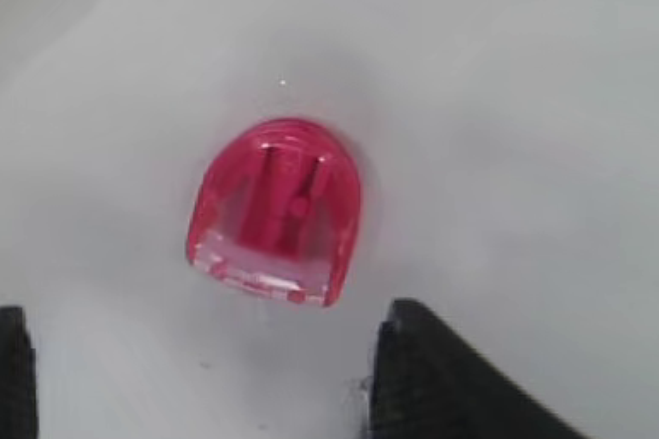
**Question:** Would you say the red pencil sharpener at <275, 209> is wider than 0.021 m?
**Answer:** Yes

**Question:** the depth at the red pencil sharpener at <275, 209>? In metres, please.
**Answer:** 0.185 m

